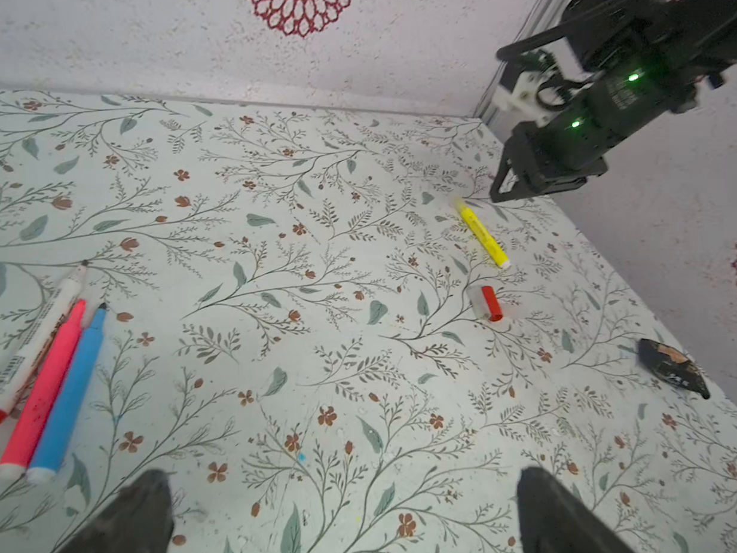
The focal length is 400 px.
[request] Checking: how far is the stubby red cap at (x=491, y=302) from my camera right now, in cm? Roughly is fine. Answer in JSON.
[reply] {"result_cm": 48}
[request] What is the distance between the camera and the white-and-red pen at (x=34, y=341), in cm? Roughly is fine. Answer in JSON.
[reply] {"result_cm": 27}
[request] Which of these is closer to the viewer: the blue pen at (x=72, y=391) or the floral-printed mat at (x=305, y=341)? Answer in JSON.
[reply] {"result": "blue pen"}
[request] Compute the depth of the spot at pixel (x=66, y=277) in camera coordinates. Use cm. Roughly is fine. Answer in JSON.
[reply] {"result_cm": 32}
